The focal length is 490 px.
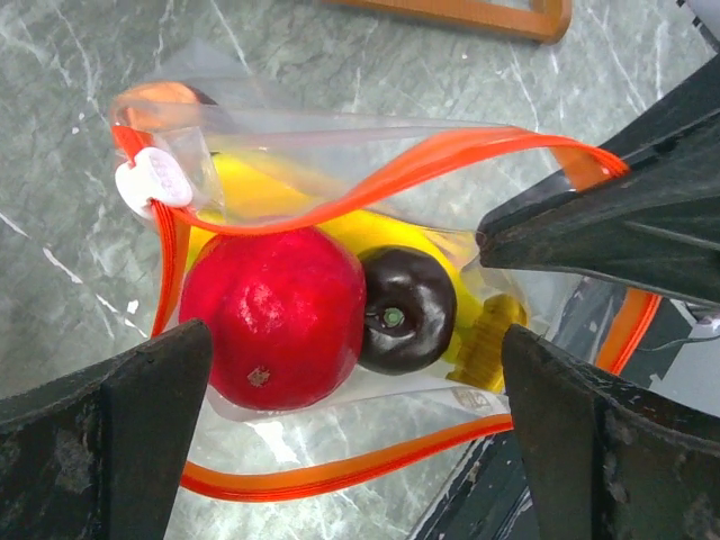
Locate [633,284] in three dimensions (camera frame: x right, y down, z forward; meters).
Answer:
(0.077, 0.004, 0.134)

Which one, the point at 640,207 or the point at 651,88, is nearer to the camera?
the point at 640,207

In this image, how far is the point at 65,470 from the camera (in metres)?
0.08

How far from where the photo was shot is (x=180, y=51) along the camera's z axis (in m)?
0.35

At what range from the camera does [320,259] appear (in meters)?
0.17

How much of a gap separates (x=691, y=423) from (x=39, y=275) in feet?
1.12

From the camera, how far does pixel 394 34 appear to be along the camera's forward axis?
40.1cm

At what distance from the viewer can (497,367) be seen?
205 mm

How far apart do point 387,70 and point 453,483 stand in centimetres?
33.1

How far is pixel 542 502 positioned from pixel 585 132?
423mm

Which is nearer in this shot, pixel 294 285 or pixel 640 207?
pixel 640 207

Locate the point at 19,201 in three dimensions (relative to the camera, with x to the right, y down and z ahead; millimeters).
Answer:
(-213, -43, 307)

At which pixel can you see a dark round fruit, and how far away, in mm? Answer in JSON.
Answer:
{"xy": [406, 324], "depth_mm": 197}

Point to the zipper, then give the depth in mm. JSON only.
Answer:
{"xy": [393, 181], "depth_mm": 114}

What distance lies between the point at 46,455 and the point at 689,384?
0.52 metres

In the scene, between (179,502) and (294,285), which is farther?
(179,502)

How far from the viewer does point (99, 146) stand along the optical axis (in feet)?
1.07

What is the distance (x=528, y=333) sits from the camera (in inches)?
4.95

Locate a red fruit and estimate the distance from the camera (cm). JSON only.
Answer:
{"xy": [271, 316], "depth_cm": 15.5}

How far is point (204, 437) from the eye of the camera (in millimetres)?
322
